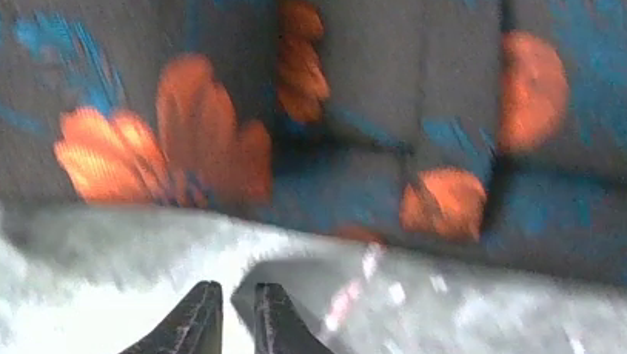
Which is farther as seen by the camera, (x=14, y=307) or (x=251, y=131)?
(x=14, y=307)

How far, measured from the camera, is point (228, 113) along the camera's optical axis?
0.372ft

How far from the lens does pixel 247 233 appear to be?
0.15 m

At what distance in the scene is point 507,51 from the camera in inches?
4.81

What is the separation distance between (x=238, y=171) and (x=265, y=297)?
2.8 centimetres

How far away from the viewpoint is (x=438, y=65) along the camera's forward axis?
123mm

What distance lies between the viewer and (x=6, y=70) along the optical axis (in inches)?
4.33

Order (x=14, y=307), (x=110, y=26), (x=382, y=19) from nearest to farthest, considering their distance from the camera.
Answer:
(x=110, y=26) → (x=382, y=19) → (x=14, y=307)

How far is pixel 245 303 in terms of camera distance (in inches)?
6.11

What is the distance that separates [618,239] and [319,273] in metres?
0.06

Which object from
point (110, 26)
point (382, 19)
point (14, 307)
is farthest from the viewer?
point (14, 307)

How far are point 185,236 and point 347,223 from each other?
4.4 cm

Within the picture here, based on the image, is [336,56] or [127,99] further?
[336,56]

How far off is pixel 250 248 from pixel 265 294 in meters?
0.03

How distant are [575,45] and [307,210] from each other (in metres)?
0.06

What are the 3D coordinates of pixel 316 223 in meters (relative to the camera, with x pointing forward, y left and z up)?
(0.142, 0.000, -0.010)

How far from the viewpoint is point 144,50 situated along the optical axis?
105mm

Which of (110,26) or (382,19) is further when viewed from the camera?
(382,19)

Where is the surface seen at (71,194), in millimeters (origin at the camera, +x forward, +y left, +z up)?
(108, 40, -3)

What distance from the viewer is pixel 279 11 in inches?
5.16

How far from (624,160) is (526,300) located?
0.04 meters

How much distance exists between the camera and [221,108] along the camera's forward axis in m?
0.11

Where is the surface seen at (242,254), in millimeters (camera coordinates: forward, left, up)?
(155, 17, -18)
